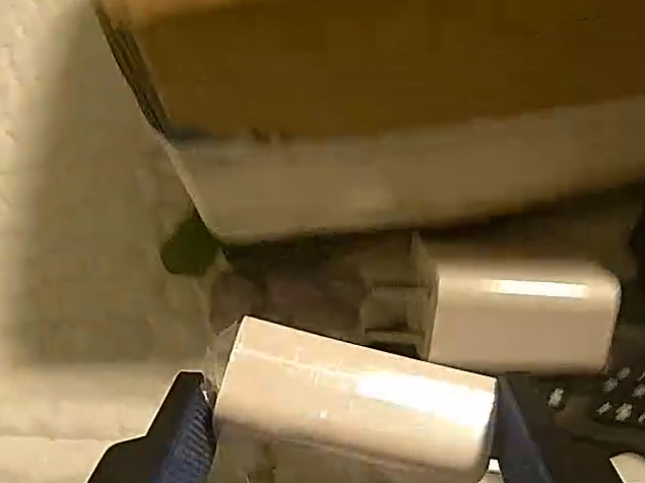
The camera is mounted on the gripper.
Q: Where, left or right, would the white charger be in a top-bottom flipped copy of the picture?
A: right
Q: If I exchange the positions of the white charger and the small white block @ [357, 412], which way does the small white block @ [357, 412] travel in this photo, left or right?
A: right
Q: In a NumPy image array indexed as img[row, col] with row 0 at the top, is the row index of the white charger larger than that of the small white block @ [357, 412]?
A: no
